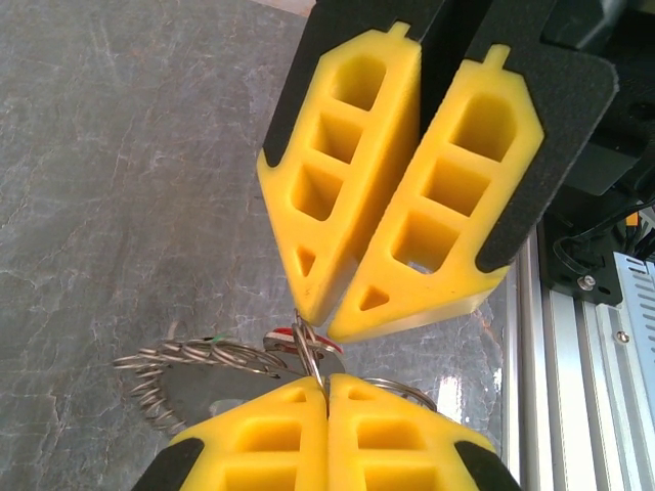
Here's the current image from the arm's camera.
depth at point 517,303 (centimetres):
34.0
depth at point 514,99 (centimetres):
7.1
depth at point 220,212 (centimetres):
34.5
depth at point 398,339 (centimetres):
30.2
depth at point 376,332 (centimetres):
8.6
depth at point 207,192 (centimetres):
35.5
